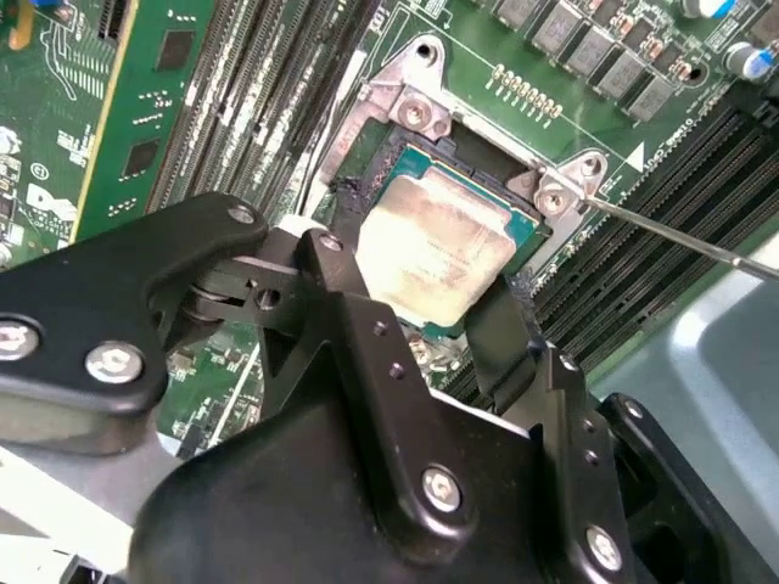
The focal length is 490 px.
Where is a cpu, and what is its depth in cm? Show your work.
Position in the image: (432, 243)
Endpoints: (371, 209), (492, 281)
Apparent size = √((492 - 371)² + (281 - 209)²) = 141 px
True size ≈ 4.2 cm
Distance = focal length · true size / apparent size = 490 · 4.2 / 141 = 14.6 cm
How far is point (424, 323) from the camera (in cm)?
15.6
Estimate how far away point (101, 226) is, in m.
0.13
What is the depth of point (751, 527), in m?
0.12
